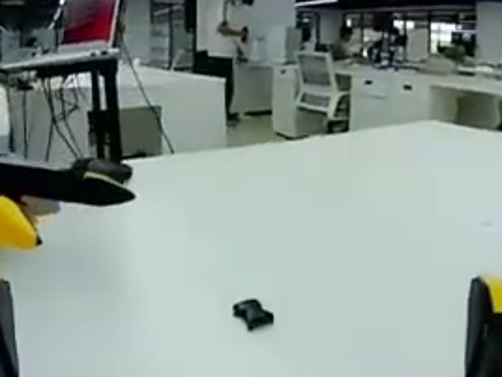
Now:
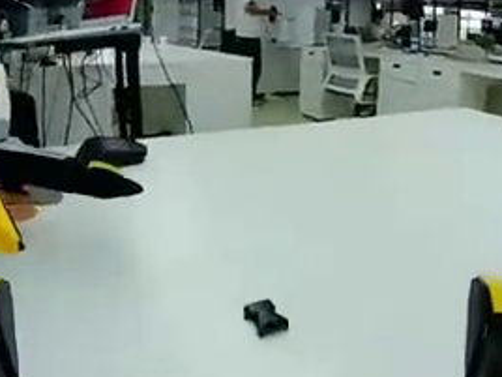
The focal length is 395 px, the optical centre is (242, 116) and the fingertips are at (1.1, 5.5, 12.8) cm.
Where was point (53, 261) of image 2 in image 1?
[47, 272]
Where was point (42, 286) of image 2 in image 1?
[41, 293]
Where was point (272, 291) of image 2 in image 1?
[256, 291]
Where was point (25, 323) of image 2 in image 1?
[24, 326]
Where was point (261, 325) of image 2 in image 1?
[249, 320]
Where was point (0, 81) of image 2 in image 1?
[1, 100]
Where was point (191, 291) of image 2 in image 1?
[182, 294]
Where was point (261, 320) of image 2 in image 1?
[249, 316]
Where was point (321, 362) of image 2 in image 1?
[307, 351]
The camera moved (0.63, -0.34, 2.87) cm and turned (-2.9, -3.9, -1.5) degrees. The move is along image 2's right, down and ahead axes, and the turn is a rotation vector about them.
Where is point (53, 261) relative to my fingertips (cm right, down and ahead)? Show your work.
Match in image 1: (47, 272)
Lens distortion: too large to triangulate
Depth: about 28.8 cm
Right of the camera: about -15.9 cm
Down from the camera: about 12.2 cm
Offset = (right, down, depth) - fingertips = (-15.9, 12.2, 28.8) - (1.1, 5.5, 12.8) = (-17.0, 6.7, 16.0) cm
Would closing now pinch that exact spot? no
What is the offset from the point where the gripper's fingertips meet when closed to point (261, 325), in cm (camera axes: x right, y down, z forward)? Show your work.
Match in image 1: (249, 320)
Lens distortion: large, but it has little effect on this depth
Without the rotation = (249, 320) rotated by (2.9, 3.9, 1.5) degrees = (270, 296)
Disparity in y = 296 - 325 = -29 px
Pixels from centre = 296 - 116 = 180 px
Depth = (focal length * move down - pixels from centre * move ahead) / disparity = (395 * (-0.34) - 180 * 2.87) / (-29) = (-134.3 - 516.6) / (-29) = -650.9 / (-29) = 22.4 cm
Right of the camera: about 1.2 cm
Down from the camera: about 13.2 cm
Offset = (right, down, depth) - fingertips = (1.2, 13.2, 22.4) - (1.1, 5.5, 12.8) = (0.1, 7.7, 9.6) cm
Would closing now pinch that exact spot? no
